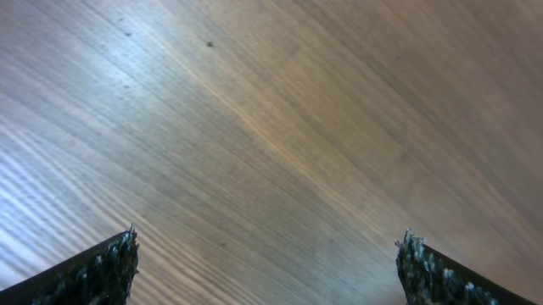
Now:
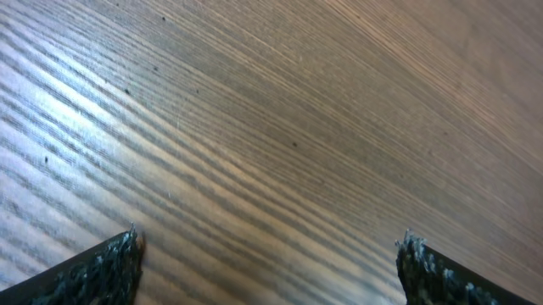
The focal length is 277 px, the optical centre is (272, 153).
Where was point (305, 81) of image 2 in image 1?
[238, 208]
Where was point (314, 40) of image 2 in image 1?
[253, 180]
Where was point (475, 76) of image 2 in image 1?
[382, 199]
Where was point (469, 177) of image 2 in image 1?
[338, 269]
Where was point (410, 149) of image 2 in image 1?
[298, 250]
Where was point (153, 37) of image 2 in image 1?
[157, 185]
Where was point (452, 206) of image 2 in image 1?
[316, 284]
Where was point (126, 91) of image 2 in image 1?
[141, 215]
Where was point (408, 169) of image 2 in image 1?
[292, 261]
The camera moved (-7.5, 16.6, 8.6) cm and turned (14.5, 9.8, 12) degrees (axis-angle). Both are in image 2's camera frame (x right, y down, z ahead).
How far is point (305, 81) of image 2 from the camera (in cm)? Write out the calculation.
In image 1: (238, 208)
Lens distortion: small
Corrected for the turn = (238, 208) rotated by (-14.5, -9.8, -12) degrees = (205, 302)
Disparity in y = 302 − 81 = 221 px
Pixels from centre = 302 − 153 = 149 px
Depth = (focal length × move down − pixels from centre × move ahead) ÷ disparity = (277 × 16.6 − 149 × 8.6) ÷ 221 = (4598.2 − 1281.4) ÷ 221 = 3316.8 ÷ 221 = 15.0 cm
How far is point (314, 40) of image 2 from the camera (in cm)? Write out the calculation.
In image 1: (253, 180)
Lens distortion: small
Corrected for the turn = (253, 180) rotated by (-14.5, -9.8, -12) degrees = (216, 265)
Disparity in y = 265 − 40 = 225 px
Pixels from centre = 265 − 153 = 112 px
Depth = (focal length × move down − pixels from centre × move ahead) ÷ disparity = (277 × 16.6 − 112 × 8.6) ÷ 225 = (4598.2 − 963.2) ÷ 225 = 3635 ÷ 225 = 16.2 cm
